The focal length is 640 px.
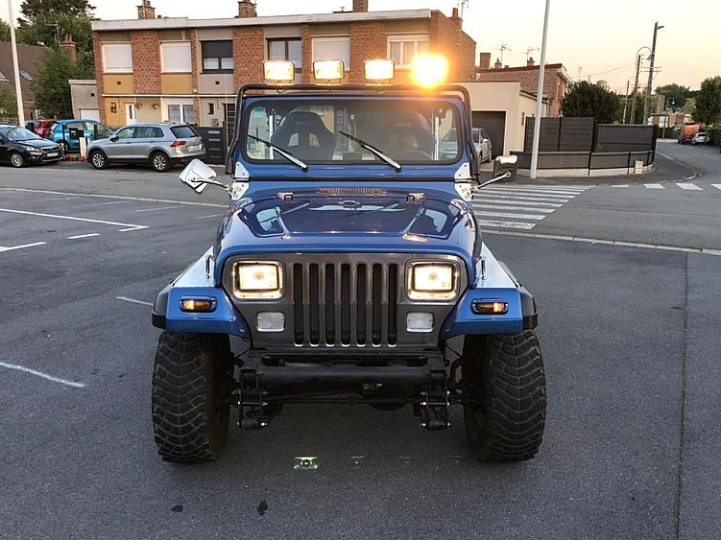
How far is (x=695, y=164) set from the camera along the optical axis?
32.7m

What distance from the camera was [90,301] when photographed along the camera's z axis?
6.48 meters

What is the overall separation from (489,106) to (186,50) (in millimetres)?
15627

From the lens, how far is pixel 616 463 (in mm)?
3428

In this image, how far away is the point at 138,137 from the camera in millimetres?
22592

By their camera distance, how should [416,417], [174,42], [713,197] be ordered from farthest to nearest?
[174,42]
[713,197]
[416,417]

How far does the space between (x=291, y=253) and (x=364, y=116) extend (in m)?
1.74

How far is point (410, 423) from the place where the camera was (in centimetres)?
391

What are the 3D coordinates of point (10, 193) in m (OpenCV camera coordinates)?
(-8.80, -1.93, 16.10)

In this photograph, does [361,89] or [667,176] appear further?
[667,176]

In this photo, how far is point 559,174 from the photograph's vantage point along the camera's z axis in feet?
75.4

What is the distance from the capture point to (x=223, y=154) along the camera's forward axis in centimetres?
485

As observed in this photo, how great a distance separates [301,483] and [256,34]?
30.9m

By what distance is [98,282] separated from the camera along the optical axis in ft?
23.7

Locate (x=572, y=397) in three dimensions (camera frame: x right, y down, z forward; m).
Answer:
(1.42, 0.86, 4.26)

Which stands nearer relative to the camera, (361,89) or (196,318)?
(196,318)

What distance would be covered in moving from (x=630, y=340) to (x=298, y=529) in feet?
12.1

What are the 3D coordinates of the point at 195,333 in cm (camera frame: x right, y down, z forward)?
(-79, 30, 308)

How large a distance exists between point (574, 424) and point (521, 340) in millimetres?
1071

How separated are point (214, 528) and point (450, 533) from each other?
1059 millimetres

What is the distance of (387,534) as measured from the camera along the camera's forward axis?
2.83m

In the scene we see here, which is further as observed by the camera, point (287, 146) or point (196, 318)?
point (287, 146)

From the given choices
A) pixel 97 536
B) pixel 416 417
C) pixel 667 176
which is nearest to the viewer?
pixel 97 536
